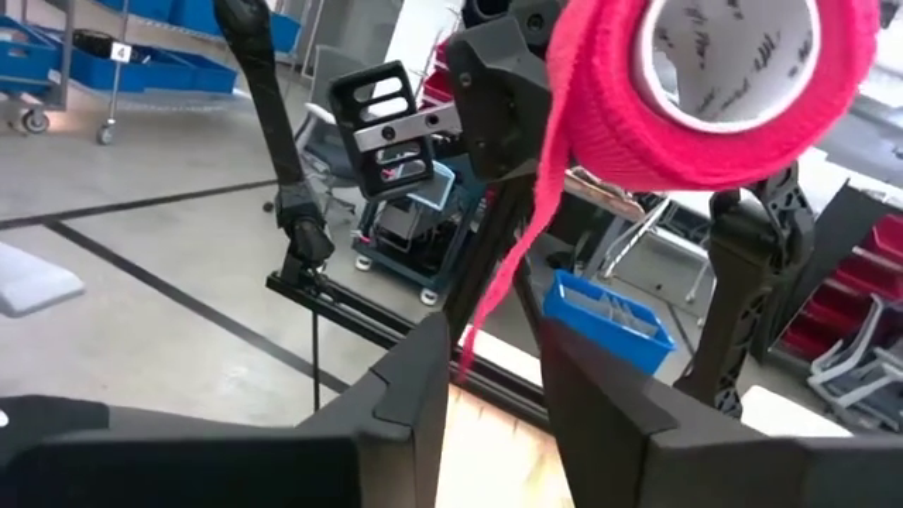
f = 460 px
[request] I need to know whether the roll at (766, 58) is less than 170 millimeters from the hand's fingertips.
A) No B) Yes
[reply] B
